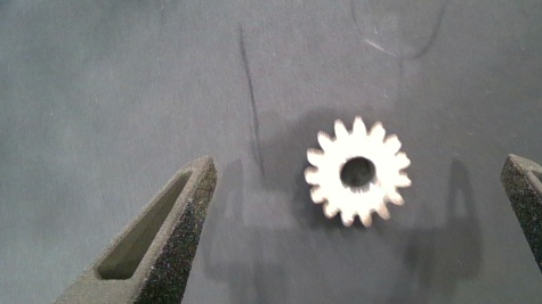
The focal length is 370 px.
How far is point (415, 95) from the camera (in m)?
0.167
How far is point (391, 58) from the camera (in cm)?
16.6
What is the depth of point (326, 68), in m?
0.167
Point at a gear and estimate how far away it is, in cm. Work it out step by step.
Position in the image: (356, 175)
Edge pixels: (357, 117), (357, 215)
Size in the image = 215 − 117 = 98 px
True size ≈ 3.9 cm
Depth = focal length × true size ÷ size in the image = 370 × 3.9 ÷ 98 = 14.7 cm
